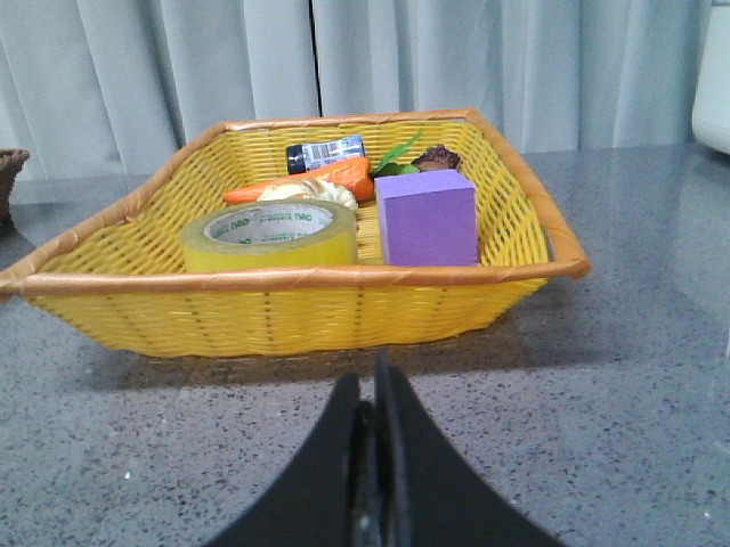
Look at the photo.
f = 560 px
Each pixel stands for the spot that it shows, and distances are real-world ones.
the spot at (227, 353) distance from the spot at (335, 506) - 0.259 m
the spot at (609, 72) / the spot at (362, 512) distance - 0.760 m
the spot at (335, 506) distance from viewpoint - 0.068 m
